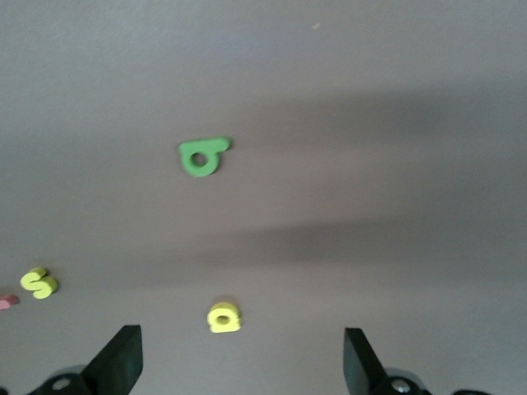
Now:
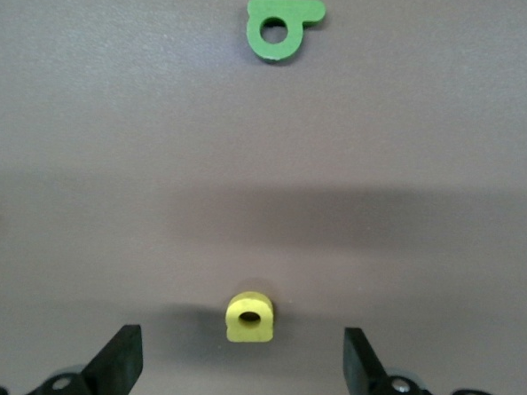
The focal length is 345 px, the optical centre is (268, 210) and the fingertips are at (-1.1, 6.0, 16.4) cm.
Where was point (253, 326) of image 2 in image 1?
[226, 323]
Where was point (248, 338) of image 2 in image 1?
[224, 330]
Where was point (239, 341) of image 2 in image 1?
[218, 332]
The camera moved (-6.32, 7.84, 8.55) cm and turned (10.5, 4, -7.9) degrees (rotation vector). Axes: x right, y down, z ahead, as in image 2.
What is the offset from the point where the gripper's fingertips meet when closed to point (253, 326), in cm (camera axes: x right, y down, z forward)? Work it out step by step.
In image 1: (226, 323)
Lens distortion: small
Without the rotation = (226, 323) rotated by (-10.5, -4, 7.9) degrees = (176, 391)
Disparity in x = 176 - 253 = -77 px
Pixels from centre = 176 - 268 = -92 px
Depth = (focal length × move right - pixels from centre × move ahead) / disparity = (345 × (-6.32) - (-92) × 8.55) / (-77) = (-2180.4 - (-786.6)) / (-77) = -1393.8 / (-77) = 18.1 cm
Right of the camera = (x - centre x) × depth / focal length = (253 - 268) × 18.1 / 345 = -0.8 cm
Down from the camera = (y - centre y) × depth / focal length = (326 - 210) × 18.1 / 345 = 6.1 cm
Offset = (right, down, depth) - fingertips = (-0.8, 6.1, 18.1) - (-1.1, 6.0, 16.4) = (0.3, 0.1, 1.7) cm
Between the fingers? no
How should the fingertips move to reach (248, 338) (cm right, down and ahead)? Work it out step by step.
In image 1: (224, 330)
Lens distortion: small
Without the rotation = (224, 330) rotated by (-10.5, -4, 7.9) degrees = (172, 399)
Disparity in x = 172 - 248 = -76 px
Pixels from centre = 172 - 268 = -96 px
Depth = (focal length × move right - pixels from centre × move ahead) / disparity = (345 × (-6.32) - (-96) × 8.55) / (-76) = (-2180.4 - (-820.8)) / (-76) = -1359.6 / (-76) = 17.9 cm
Right of the camera = (x - centre x) × depth / focal length = (248 - 268) × 17.9 / 345 = -1.0 cm
Down from the camera = (y - centre y) × depth / focal length = (338 - 210) × 17.9 / 345 = 6.6 cm
Offset = (right, down, depth) - fingertips = (-1.0, 6.6, 17.9) - (-1.1, 6.0, 16.4) = (0.1, 0.6, 1.5) cm
Between the fingers? maybe
